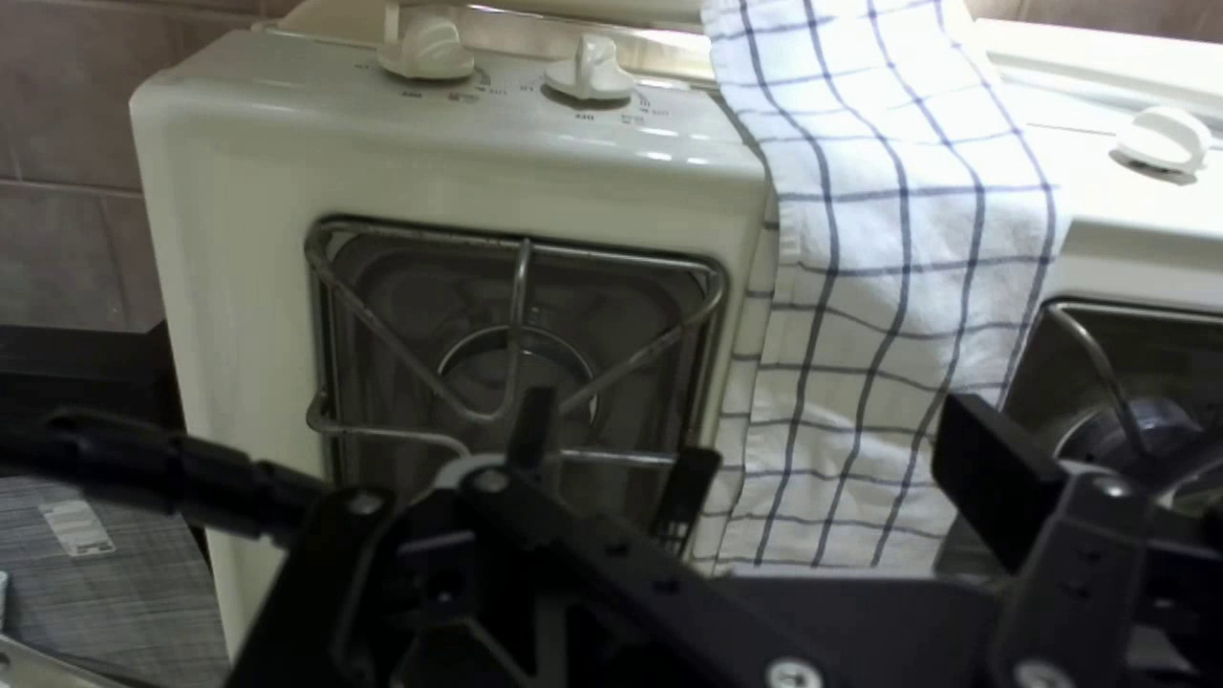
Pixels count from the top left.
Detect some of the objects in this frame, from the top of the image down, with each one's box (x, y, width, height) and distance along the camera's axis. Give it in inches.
white checkered towel: [693, 0, 375, 570], 13.6 in
metal burner grate: [305, 218, 421, 250], 13.6 in

